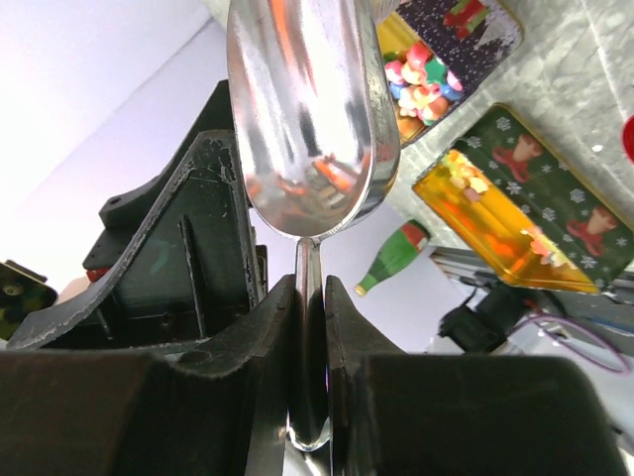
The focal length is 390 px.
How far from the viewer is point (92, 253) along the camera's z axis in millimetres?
223

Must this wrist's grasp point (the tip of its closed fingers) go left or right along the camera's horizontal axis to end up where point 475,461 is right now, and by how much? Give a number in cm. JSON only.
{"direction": "right", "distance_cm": 1.6}

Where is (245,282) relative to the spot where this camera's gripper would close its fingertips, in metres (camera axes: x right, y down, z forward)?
(-0.028, 0.001, 0.015)

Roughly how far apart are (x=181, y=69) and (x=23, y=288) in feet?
2.520

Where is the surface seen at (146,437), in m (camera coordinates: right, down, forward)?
(-0.016, 0.018, 0.034)

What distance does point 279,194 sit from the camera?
137 millimetres

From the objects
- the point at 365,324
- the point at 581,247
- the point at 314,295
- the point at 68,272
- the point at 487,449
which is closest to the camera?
the point at 487,449

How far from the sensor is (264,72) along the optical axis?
0.439ft

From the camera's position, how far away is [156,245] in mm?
152

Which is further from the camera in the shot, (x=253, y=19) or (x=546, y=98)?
(x=546, y=98)

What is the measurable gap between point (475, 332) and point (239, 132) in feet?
1.780

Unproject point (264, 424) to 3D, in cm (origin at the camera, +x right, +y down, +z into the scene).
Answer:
(-1.1, 3.6, 7.3)

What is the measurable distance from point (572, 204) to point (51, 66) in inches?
30.30

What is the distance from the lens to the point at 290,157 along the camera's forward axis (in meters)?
0.135

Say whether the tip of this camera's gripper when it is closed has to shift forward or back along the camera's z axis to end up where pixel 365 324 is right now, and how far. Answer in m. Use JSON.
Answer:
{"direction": "back", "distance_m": 0.054}

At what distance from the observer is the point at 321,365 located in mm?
114

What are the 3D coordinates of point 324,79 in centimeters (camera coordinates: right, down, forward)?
(0.0, -5.0, 12.5)

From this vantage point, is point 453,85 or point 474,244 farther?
point 474,244

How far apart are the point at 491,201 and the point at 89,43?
27.34 inches

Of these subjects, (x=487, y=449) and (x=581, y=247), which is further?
(x=581, y=247)

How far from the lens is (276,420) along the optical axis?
9.0 centimetres

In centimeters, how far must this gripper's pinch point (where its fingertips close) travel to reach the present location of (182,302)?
5.8

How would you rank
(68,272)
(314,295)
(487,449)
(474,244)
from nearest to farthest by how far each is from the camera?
(487,449)
(314,295)
(474,244)
(68,272)

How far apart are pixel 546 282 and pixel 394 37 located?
291 millimetres

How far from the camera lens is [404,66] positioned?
1.178 ft

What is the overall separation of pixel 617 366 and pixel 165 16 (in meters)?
0.958

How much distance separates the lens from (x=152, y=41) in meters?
0.772
